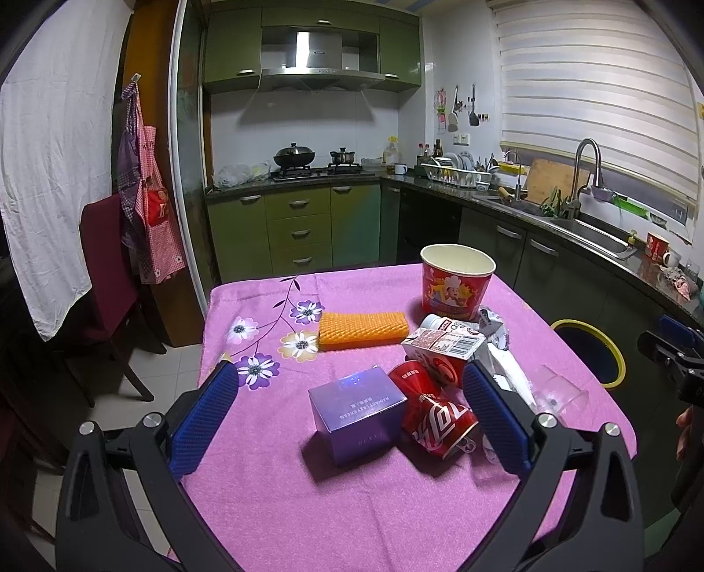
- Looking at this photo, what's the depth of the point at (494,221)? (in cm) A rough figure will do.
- 103 centimeters.
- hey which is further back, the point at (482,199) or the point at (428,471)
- The point at (482,199).
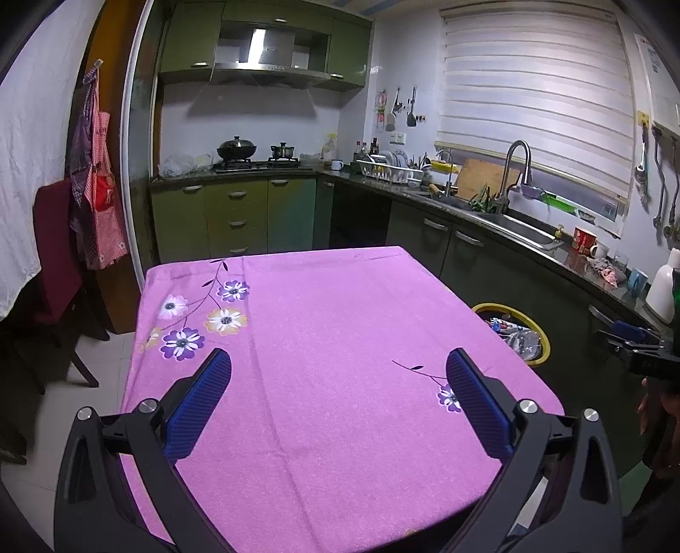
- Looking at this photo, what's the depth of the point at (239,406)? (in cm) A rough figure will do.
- 26 centimeters.
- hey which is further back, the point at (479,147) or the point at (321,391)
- The point at (479,147).
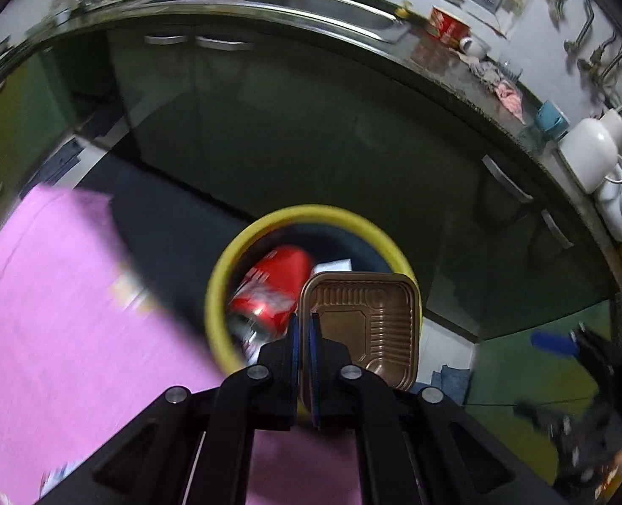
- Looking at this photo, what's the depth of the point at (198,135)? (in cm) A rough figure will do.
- 67 centimeters.
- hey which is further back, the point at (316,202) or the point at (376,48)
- The point at (316,202).
